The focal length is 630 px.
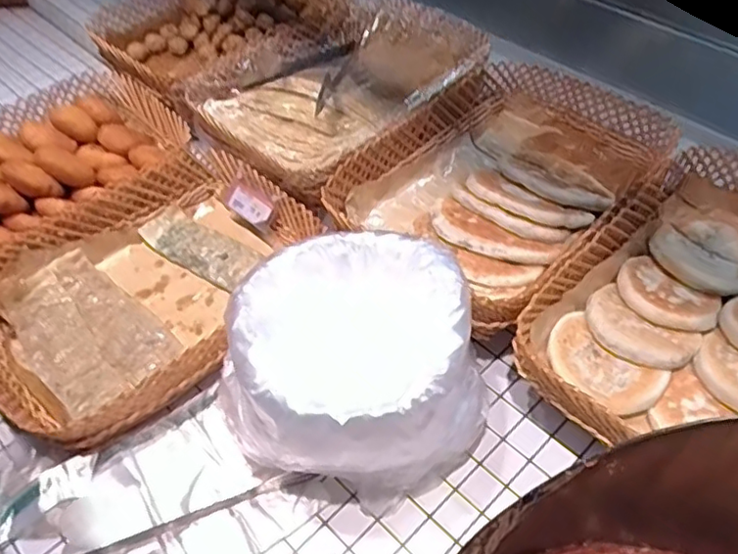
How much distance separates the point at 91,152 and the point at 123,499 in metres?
0.430

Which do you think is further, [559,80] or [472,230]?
[559,80]

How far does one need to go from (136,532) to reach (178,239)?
35.1 cm

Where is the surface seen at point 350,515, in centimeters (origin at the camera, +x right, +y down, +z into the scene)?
(-1.8, 24.3, 63.0)

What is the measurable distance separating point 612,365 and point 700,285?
0.154 meters

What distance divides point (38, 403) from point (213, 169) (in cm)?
34.0

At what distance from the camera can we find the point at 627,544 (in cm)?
53.4

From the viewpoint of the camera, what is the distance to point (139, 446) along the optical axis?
0.687 meters

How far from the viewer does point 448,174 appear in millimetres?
824

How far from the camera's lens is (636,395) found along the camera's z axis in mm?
597

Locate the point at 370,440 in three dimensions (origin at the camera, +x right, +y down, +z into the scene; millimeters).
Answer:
(1, 135, 513)

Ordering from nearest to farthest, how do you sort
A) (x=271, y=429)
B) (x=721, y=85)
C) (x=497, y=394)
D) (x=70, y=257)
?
(x=271, y=429) < (x=497, y=394) < (x=70, y=257) < (x=721, y=85)

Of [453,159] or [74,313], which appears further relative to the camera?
[453,159]

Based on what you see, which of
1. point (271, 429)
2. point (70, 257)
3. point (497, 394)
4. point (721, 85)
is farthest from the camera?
point (721, 85)

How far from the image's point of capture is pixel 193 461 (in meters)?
0.677

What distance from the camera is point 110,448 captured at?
67.6 cm

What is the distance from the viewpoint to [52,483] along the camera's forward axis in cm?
65.6

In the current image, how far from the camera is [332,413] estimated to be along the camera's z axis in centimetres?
50.5

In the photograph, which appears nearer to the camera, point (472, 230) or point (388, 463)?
point (388, 463)

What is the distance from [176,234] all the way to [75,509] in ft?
1.110

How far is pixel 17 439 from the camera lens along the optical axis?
2.265 feet

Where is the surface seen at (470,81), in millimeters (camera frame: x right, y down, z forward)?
(135, -260, 842)

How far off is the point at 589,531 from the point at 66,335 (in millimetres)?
601
